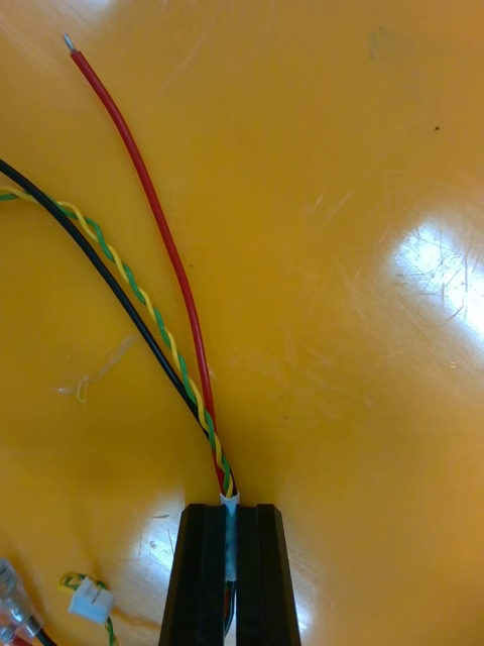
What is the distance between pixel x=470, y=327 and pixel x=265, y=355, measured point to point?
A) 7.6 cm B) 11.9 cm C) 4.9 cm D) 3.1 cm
C) 4.9 cm
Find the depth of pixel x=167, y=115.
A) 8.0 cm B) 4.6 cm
A) 8.0 cm
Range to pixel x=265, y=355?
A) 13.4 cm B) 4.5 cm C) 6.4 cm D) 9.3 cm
D) 9.3 cm
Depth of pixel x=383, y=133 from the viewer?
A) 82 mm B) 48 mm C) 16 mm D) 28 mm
A) 82 mm
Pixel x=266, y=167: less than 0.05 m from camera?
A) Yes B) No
B) No
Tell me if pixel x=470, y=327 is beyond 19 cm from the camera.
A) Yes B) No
B) No
